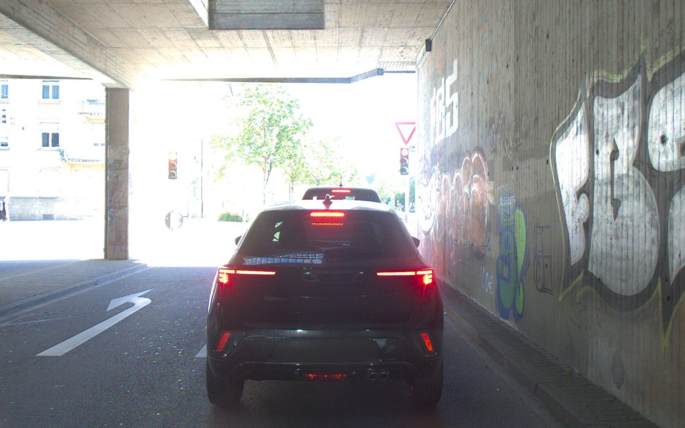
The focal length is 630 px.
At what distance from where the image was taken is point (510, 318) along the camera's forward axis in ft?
25.2

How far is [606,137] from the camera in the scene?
16.5 feet

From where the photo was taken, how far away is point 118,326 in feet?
25.8

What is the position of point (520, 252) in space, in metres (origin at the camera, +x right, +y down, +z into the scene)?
(2.07, 0.42, 7.24)

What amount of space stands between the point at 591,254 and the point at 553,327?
3.86ft

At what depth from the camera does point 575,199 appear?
224 inches

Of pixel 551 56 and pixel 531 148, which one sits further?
pixel 531 148

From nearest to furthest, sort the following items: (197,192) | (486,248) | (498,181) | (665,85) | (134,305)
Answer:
(665,85)
(498,181)
(486,248)
(134,305)
(197,192)

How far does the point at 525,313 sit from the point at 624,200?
2688 millimetres

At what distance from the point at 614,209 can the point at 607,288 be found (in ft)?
2.07

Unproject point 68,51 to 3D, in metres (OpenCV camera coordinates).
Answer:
(-5.11, -2.89, 11.78)

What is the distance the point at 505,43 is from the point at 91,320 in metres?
6.29

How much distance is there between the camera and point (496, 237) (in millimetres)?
8313

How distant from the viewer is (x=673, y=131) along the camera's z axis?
4.06m

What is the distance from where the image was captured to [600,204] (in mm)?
5111

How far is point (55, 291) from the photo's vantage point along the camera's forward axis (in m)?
10.1

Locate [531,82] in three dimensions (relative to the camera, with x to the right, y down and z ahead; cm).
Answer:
(210, -140, 690)

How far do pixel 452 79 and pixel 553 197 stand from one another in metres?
5.60

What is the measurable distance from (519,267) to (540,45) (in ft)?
7.86

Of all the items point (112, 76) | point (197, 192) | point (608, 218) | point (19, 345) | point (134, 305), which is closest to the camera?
point (608, 218)

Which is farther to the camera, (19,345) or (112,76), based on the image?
(112,76)

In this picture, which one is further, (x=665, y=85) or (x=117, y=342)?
(x=117, y=342)

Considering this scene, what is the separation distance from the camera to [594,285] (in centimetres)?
525
